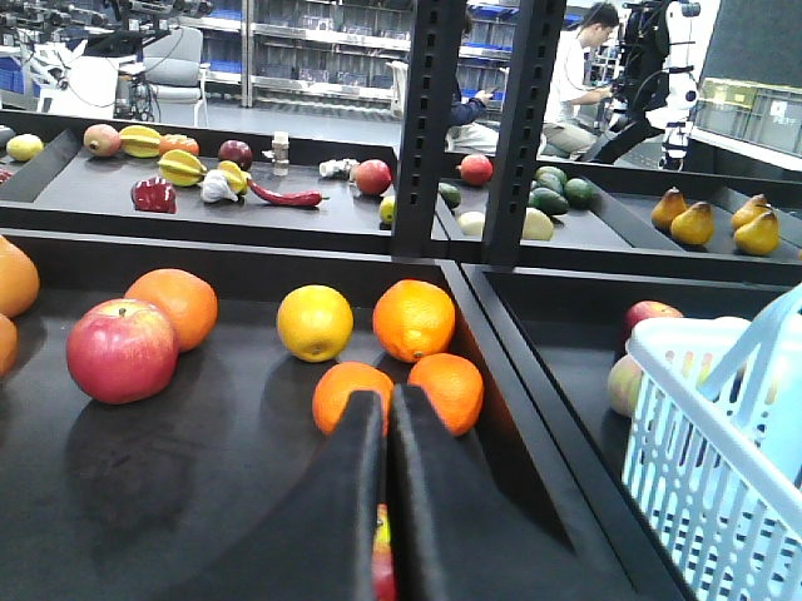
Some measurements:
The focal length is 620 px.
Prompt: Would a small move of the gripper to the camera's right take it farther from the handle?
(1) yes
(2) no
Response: 2

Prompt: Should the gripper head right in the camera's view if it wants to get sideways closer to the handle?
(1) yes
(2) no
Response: 1

